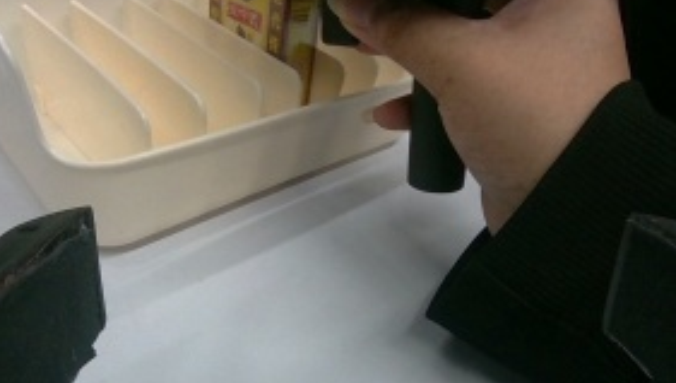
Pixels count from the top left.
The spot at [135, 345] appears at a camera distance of 18.3 cm.
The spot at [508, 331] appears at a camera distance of 17.6 cm.
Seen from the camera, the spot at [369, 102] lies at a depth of 27.2 cm.
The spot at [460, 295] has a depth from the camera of 18.1 cm.
